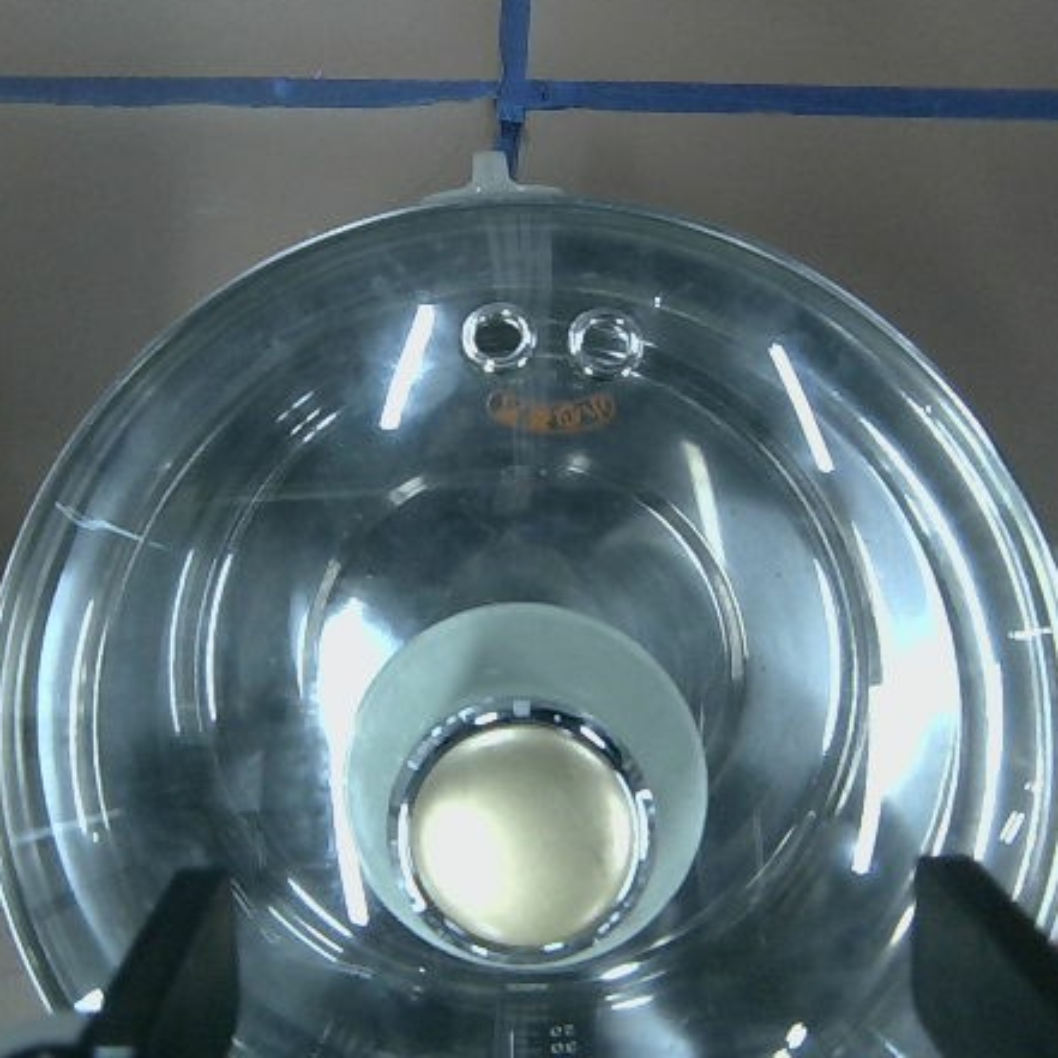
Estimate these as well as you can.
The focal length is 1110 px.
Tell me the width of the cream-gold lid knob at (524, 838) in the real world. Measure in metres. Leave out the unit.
0.037
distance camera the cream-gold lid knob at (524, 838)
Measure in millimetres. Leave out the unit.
183
